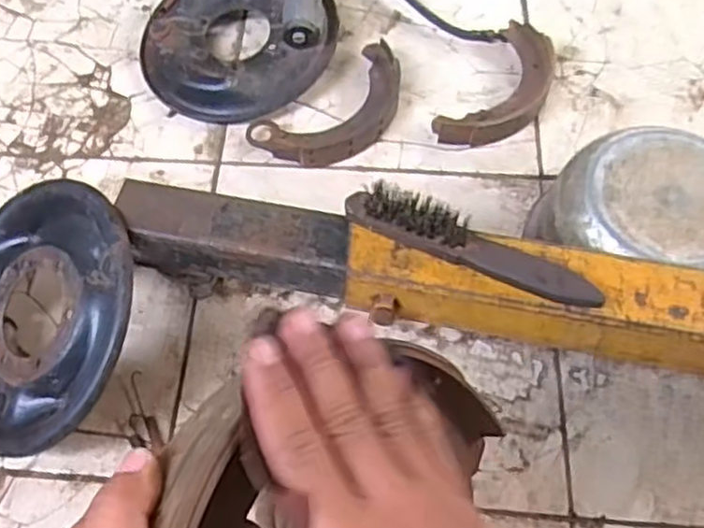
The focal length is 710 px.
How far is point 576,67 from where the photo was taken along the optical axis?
0.963 m

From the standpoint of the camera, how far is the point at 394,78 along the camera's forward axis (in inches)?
36.31

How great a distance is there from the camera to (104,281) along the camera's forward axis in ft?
2.168

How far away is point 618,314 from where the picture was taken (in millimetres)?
620

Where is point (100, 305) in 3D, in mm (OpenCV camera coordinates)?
(-236, 39, 651)

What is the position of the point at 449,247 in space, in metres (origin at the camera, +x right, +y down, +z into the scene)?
(0.084, -0.015, 0.624)

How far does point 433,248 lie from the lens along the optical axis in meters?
0.629

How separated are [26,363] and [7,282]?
97 millimetres

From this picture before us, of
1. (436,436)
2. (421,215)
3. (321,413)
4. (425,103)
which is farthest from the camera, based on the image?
(425,103)

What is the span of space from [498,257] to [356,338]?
1.136ft

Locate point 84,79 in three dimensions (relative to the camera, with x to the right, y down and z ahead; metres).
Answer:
(-0.369, -0.254, 0.955)

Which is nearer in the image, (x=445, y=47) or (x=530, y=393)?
(x=530, y=393)

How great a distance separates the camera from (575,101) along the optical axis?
0.943 meters

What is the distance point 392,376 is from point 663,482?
1.784ft

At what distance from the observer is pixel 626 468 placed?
732 mm

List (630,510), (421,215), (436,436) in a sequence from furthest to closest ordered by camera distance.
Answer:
(630,510) → (421,215) → (436,436)

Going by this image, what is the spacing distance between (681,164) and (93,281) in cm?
60.1

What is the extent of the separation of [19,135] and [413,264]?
1.945 feet

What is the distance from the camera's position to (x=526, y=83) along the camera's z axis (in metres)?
0.923

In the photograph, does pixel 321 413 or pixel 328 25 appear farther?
pixel 328 25

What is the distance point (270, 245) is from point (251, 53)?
0.426m

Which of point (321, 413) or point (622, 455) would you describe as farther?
point (622, 455)

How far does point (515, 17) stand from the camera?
3.325ft
